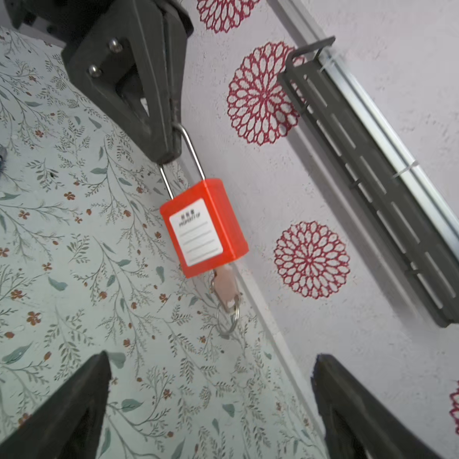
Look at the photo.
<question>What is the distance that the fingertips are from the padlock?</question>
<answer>6.8 centimetres.</answer>
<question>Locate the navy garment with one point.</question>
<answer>Not visible.</answer>
